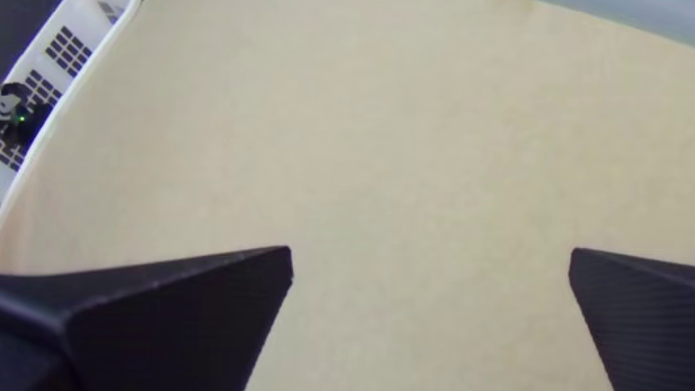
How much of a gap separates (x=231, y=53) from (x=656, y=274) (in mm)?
510

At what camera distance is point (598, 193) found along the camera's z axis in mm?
288

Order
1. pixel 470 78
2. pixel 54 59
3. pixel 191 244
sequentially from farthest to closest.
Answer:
pixel 54 59 → pixel 191 244 → pixel 470 78

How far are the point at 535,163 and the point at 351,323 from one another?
0.598 feet

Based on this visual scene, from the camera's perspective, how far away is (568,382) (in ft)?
0.82

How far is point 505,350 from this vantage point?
27.6 centimetres

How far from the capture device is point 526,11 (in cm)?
37.2

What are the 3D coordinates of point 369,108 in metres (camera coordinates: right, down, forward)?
(0.019, -0.077, 0.393)

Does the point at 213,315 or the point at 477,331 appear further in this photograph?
the point at 477,331

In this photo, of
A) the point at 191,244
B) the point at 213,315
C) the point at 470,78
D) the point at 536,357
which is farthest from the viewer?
the point at 191,244

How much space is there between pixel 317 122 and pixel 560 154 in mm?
214

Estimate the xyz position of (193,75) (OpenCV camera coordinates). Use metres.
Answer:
(-0.190, -0.138, 0.512)

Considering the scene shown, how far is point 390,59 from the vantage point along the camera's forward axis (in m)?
0.41

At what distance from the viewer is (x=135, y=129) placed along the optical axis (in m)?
0.52

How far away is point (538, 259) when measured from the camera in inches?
11.41

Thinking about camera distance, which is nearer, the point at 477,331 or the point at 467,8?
the point at 477,331

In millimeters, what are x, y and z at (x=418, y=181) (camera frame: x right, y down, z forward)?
(55, -11, 348)

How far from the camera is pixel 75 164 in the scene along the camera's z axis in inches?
21.63

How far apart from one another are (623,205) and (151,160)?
0.47 meters

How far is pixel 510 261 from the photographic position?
298 mm

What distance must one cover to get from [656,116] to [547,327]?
0.19 metres

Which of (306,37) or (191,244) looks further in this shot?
(306,37)

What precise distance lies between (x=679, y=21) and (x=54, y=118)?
89.5cm
